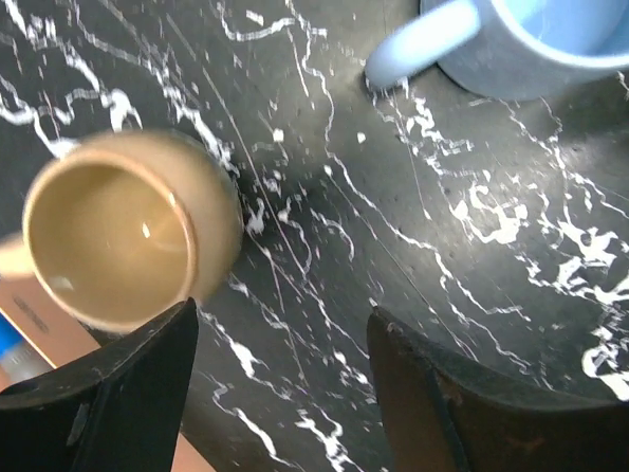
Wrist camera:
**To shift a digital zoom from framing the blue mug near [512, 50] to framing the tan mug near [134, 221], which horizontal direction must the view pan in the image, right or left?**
left

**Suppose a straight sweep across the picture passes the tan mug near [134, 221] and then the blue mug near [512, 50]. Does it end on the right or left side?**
right

